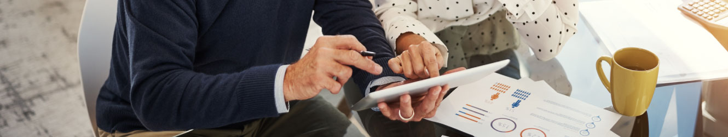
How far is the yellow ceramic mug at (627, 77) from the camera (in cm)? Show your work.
Edges: (629, 47), (629, 116)
Physical span ~ 12.8 cm
Span in the image = 116 - 47 = 69 px
Focal length ~ 560 px
Depth = focal length * physical span / span in the image = 560 * 12.8 / 69 = 103.9 cm
